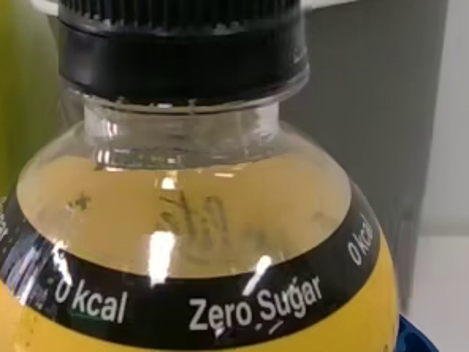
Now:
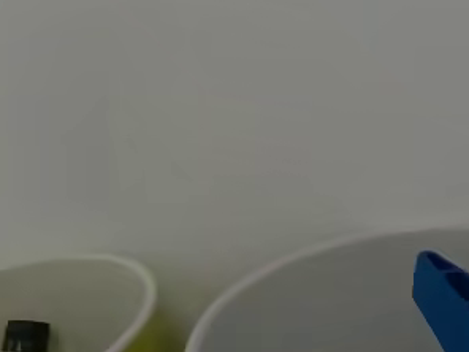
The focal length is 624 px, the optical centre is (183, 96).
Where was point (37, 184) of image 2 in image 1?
out of view
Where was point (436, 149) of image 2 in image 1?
out of view
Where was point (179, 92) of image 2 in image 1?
out of view
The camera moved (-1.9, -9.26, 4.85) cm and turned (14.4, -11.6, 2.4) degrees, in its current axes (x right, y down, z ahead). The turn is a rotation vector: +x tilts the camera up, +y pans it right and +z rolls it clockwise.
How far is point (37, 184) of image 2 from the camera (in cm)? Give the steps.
In image 1: out of view, so can't triangulate
Depth ≈ 42.8 cm
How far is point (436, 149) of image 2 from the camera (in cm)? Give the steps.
In image 1: out of view, so can't triangulate
Depth ≈ 32.7 cm
